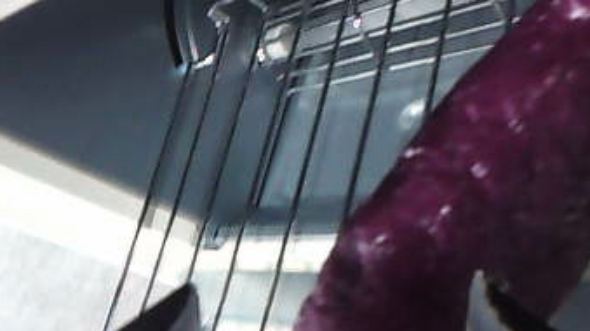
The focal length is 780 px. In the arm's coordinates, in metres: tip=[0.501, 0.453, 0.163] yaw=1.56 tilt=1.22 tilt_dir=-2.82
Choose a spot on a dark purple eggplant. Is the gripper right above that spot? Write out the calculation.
Dark purple eggplant: pixel (519, 189)
Where the gripper would land: (340, 302)
Offset right in the picture ~ 0.031 m
Offset up in the picture ~ 0.015 m
Picture right, in the arm's axes = (cos(yaw), sin(yaw)) = (cos(1.56), sin(1.56)) = (0.011, 1.000)
Picture up, in the arm's axes = (-sin(yaw), cos(yaw)) = (-1.000, 0.011)
Move = offset right * picture right + offset up * picture up = 0.031 * (0.011, 1.000) + 0.015 * (-1.000, 0.011) = (-0.015, 0.031) m
Goal = tip + move = (0.501, 0.453) + (-0.015, 0.031) = (0.486, 0.484) m
Length of the move = sqrt((-0.015)**2 + 0.031**2) = 0.034 m
Lined up (within 0.02 m)? 0.034 >= 0.02, so no
